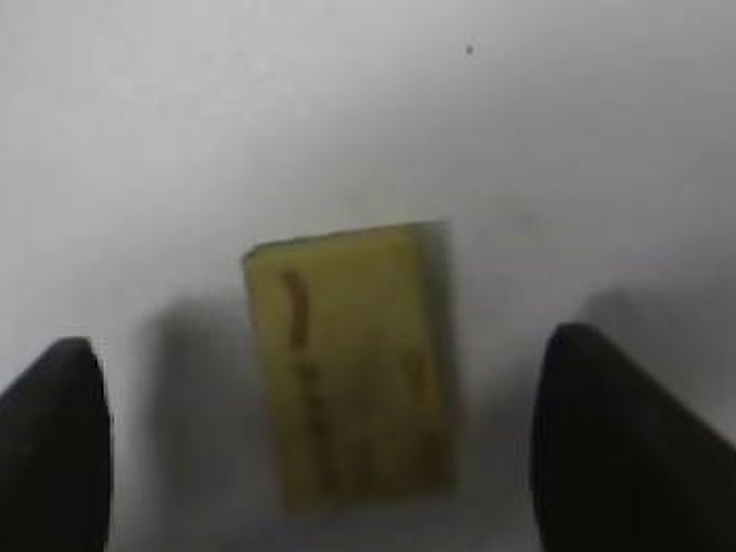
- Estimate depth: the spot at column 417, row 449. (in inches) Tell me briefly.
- The spot at column 417, row 449 appears at a camera distance of 4.9 in.
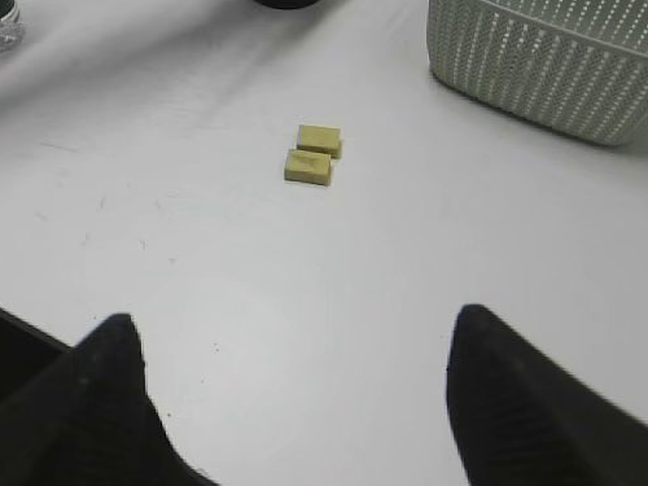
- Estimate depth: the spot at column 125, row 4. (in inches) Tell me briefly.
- The spot at column 125, row 4 appears at a camera distance of 22.1 in.
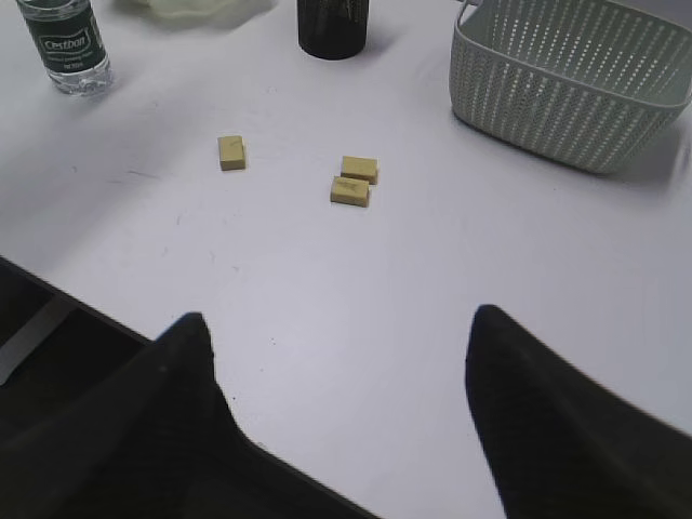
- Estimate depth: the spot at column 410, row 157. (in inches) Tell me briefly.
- The spot at column 410, row 157 appears at a camera distance of 19.2 in.
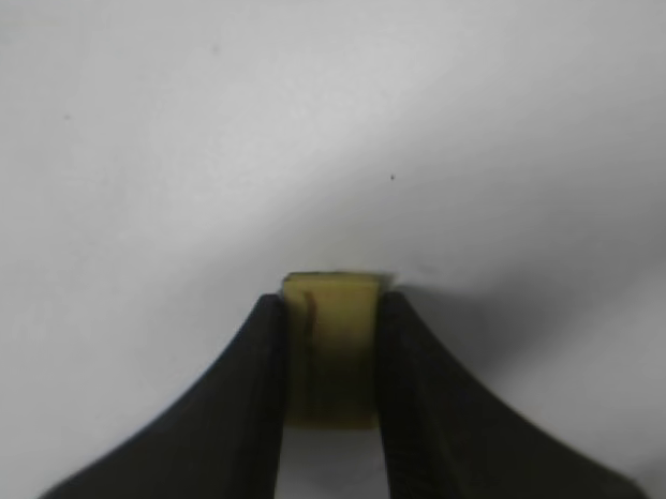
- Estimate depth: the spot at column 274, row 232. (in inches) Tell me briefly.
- The spot at column 274, row 232 appears at a camera distance of 4.4 in.
